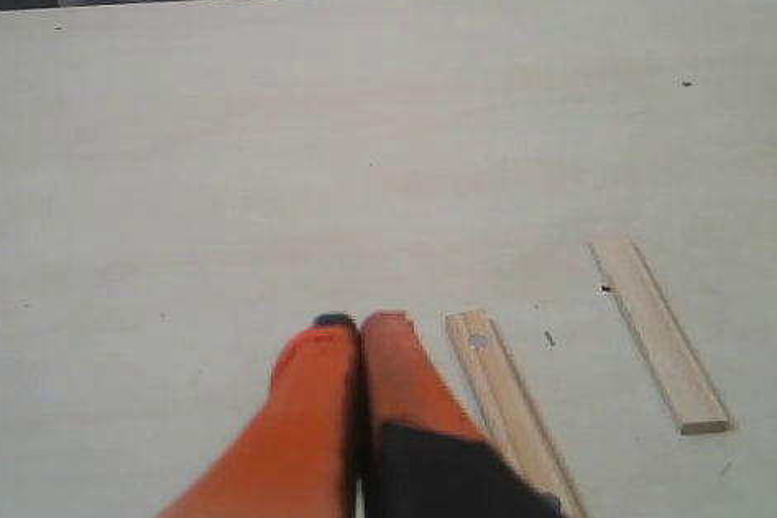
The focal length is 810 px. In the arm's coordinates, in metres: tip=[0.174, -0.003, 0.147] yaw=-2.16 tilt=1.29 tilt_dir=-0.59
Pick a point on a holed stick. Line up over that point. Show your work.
Holed stick: at (513, 415)
Spot straight below the gripper: below the image
Gap right in the image ≈ 0.059 m
Gap up in the image ≈ 0.115 m
Image right, in the arm's axes = (cos(yaw), sin(yaw)) = (cos(-2.16), sin(-2.16)) = (-0.556, -0.831)
Image up, in the arm's axes = (-sin(yaw), cos(yaw)) = (0.831, -0.556)
Move = gap right * image right + gap up * image up = 0.059 * (-0.556, -0.831) + 0.115 * (0.831, -0.556) = (0.063, -0.113) m
New position = tip + move = (0.174, -0.003) + (0.063, -0.113) = (0.237, -0.116) m
Distance to move = sqrt(0.063^2 + (-0.113)^2) = 0.129 m
Lined up already (within 0.02 m)? 0.129 >= 0.02, so no
